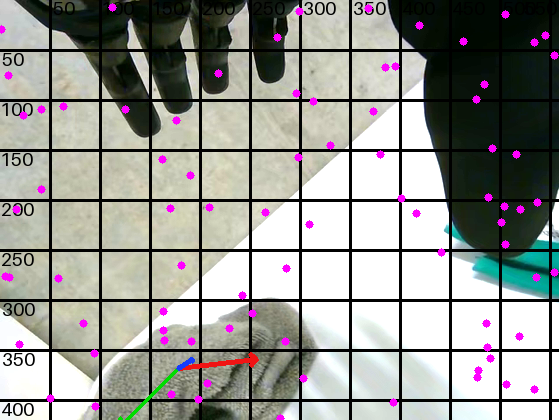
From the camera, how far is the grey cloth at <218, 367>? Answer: It's 24.2 cm away.
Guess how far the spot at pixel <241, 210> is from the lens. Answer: It's roughly 68.3 cm from the lens.
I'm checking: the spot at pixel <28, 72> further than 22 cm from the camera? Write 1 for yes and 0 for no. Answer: 1
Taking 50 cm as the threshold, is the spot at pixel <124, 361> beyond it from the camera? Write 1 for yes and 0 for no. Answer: 0
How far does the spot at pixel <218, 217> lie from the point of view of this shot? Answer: Depth: 67.1 cm.
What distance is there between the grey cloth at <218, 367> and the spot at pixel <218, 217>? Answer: Best guess: 44.7 cm.
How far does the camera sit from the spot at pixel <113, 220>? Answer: Roughly 61.0 cm from the viewpoint.
